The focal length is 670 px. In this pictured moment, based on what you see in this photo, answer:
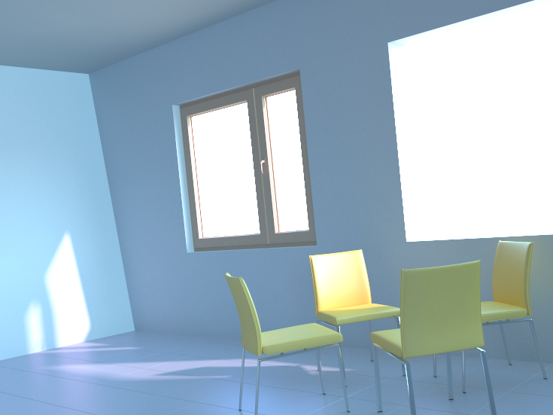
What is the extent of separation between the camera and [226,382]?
13.0 feet

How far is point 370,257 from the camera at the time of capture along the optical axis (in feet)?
14.5

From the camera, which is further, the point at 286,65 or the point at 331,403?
the point at 286,65

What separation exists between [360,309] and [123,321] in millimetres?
3197

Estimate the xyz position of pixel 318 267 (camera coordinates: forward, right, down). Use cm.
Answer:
(400, 25, 36)

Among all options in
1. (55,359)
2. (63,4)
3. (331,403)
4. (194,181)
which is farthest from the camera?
(194,181)

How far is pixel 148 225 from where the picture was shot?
6.13m

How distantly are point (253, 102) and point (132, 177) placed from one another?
166 cm

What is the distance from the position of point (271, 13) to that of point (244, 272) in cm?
197

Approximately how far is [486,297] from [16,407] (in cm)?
280

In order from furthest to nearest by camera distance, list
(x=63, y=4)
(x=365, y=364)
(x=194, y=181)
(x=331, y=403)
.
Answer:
(x=194, y=181)
(x=63, y=4)
(x=365, y=364)
(x=331, y=403)

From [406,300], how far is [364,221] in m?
1.79

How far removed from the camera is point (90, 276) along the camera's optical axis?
20.3 feet

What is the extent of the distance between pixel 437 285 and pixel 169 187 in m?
3.62

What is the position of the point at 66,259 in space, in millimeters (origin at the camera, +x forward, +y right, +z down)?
(6072, -1870, 466)

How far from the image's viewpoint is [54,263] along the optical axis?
598cm

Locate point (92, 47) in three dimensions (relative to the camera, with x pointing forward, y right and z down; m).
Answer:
(5.72, -1.53, -1.33)

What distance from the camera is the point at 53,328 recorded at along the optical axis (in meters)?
5.87

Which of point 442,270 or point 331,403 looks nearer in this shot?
point 442,270

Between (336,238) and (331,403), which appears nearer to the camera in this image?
(331,403)

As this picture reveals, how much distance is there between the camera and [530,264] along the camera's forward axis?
3.30m

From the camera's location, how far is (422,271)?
103 inches

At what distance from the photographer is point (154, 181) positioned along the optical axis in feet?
19.8
